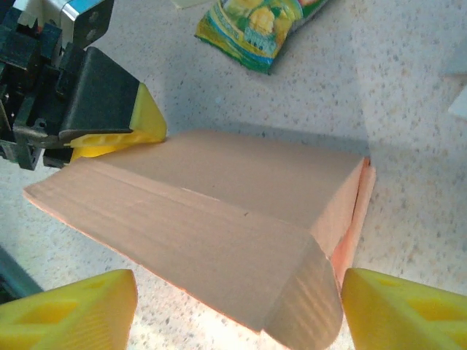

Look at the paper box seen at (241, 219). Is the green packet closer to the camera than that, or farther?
farther
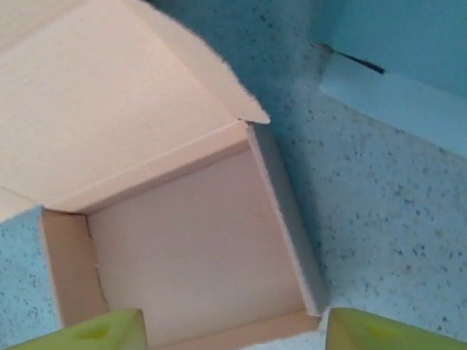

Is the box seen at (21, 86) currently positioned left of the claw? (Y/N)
Y
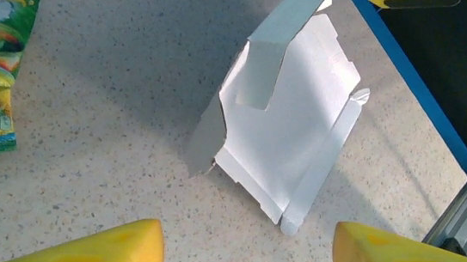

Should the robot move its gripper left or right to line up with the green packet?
left
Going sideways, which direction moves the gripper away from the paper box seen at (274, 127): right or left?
left
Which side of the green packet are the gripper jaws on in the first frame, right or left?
left
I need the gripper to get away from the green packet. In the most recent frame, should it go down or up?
down
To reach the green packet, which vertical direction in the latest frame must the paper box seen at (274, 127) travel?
up
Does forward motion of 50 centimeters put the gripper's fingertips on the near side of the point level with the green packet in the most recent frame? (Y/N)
N
